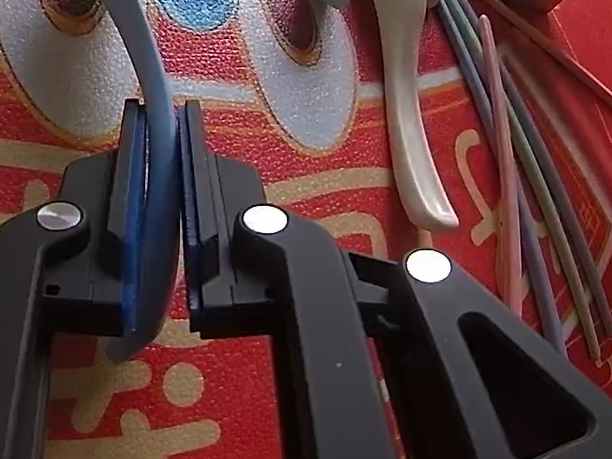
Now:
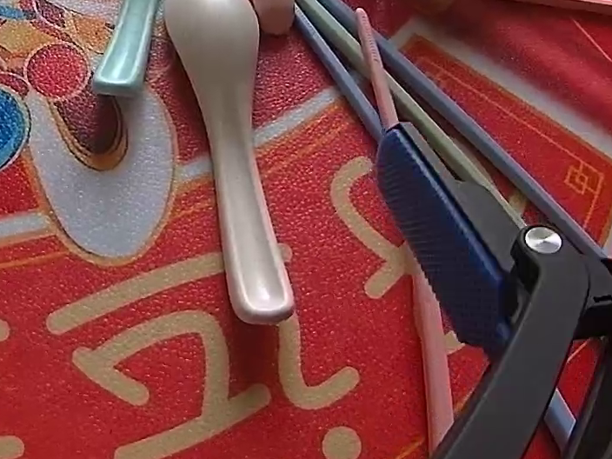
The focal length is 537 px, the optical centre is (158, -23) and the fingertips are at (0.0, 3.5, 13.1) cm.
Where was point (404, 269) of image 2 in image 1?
[494, 229]
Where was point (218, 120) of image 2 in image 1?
[397, 58]
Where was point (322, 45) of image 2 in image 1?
[455, 31]
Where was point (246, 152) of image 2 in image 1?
[414, 93]
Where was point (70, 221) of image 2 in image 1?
[275, 102]
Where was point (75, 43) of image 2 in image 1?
out of view
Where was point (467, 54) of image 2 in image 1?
[533, 87]
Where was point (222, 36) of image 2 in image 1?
out of view
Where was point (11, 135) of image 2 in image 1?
[221, 1]
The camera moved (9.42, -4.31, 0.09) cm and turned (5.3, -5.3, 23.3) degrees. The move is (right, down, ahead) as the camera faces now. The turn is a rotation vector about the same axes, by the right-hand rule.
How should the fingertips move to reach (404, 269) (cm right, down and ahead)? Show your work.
Match in image 1: (494, 229)
Lens distortion: too large to triangulate
Depth by eye ≈ 13.7 cm
Right of the camera ≈ 7.7 cm
Down from the camera ≈ 9.1 cm
Offset = (right, down, depth) − fingertips = (7.7, 9.1, 13.7) − (0.0, 3.5, 13.1) = (7.7, 5.6, 0.6) cm
Between the fingers? no
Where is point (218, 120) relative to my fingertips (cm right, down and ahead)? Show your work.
Match in image 1: (397, 58)
Lens distortion: too large to triangulate
Depth by eye ≈ 17.4 cm
Right of the camera ≈ 2.0 cm
Down from the camera ≈ 4.8 cm
Offset = (right, down, depth) − fingertips = (2.0, 4.8, 17.4) − (0.0, 3.5, 13.1) = (2.0, 1.3, 4.3) cm
Between the fingers? no
